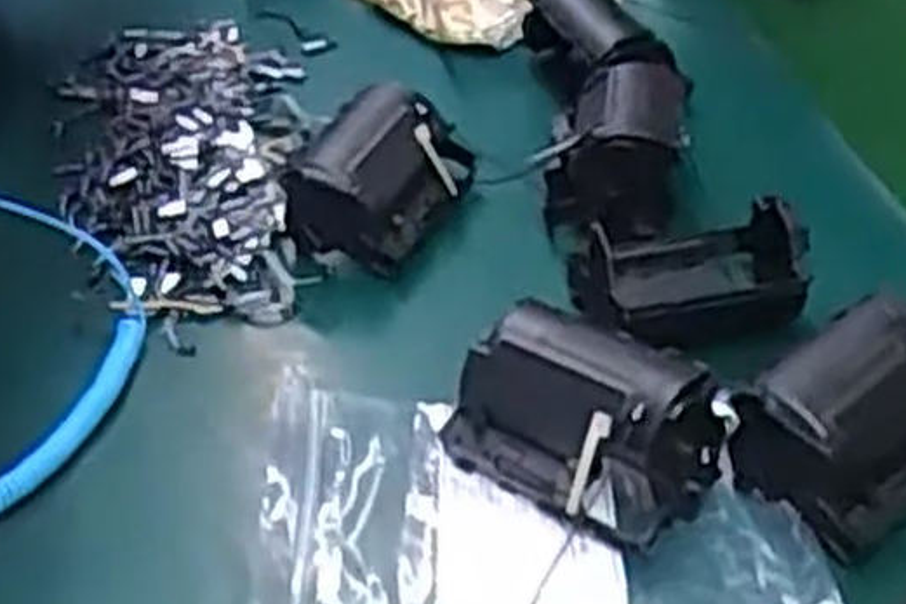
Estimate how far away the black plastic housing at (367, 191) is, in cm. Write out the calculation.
Edges: (434, 105), (306, 252)
Real span ~ 7.1 cm
Span in pixels = sqrt((434 - 306)**2 + (252 - 105)**2) = 195 px
Focal length ~ 1370 px
Depth = focal length * real span / span in pixels = 1370 * 7.1 / 195 = 49.9 cm
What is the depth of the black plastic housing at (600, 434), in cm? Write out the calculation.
Edges: (465, 358), (716, 481)
Real span ~ 8.0 cm
Span in pixels = sqrt((716 - 465)**2 + (481 - 358)**2) = 280 px
Depth = focal length * real span / span in pixels = 1370 * 8.0 / 280 = 39.1 cm
